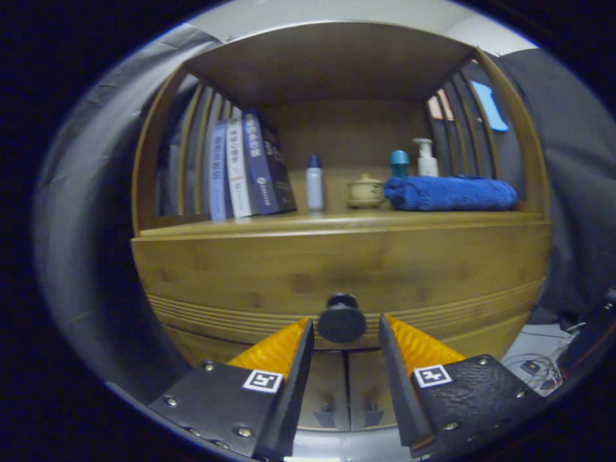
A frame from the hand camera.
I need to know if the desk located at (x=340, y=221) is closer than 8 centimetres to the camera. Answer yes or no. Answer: no
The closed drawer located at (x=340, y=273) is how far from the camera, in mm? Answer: 167
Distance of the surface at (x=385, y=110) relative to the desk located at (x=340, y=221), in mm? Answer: 506
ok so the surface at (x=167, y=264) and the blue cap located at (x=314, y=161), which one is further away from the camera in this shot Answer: blue cap located at (x=314, y=161)
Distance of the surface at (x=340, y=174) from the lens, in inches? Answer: 20.0
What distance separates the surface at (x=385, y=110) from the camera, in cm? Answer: 46.0
